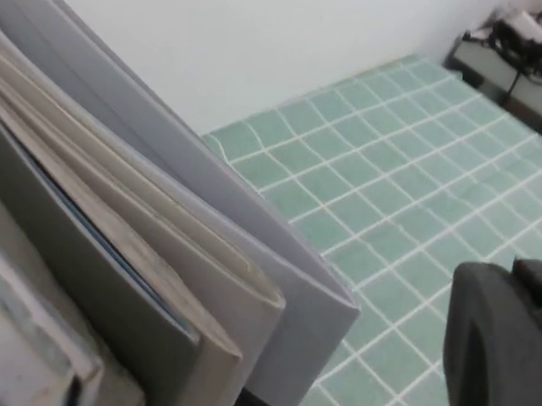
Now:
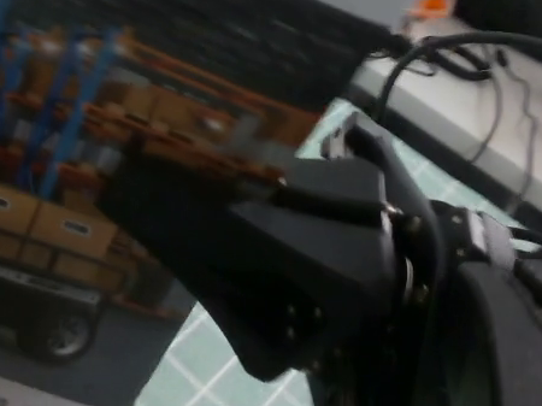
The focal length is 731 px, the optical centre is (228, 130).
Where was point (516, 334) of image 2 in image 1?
on the gripper
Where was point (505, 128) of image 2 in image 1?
out of view
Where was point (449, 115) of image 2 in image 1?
out of view
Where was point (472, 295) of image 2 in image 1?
on the gripper
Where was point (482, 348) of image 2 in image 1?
on the gripper
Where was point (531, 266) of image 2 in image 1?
on the gripper
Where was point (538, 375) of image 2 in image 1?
on the gripper
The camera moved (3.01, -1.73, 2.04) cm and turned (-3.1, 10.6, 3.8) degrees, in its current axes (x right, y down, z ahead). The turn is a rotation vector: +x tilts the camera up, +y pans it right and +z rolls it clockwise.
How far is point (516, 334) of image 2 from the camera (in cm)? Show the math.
In image 1: it moves with the camera, so can't triangulate
Depth ~ 8.9 cm
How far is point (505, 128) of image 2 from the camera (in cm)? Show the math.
In image 1: out of view, so can't triangulate
Depth ~ 77.6 cm
